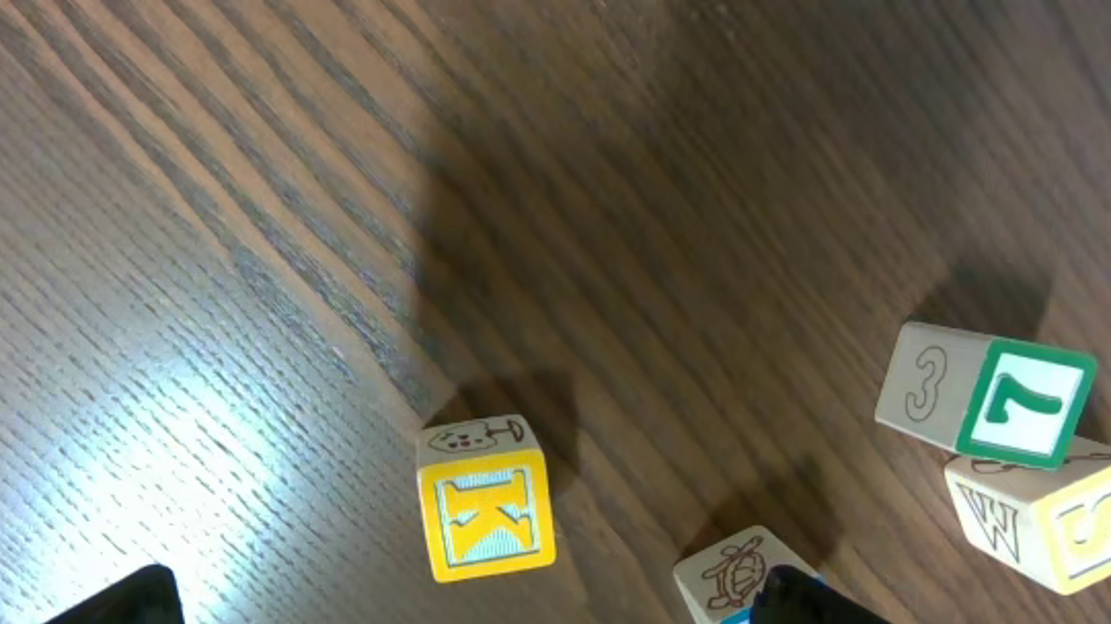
If the photo were rotated 90 degrees counterclockwise, would the wooden cube seen at (x=483, y=481) appear below or above the white cube seen at (x=719, y=575)? Below
Seen from the camera, in which direction would pushing the white cube seen at (x=719, y=575) sideways never bring it nearer to the wooden cube seen at (x=483, y=481): right or left? Right
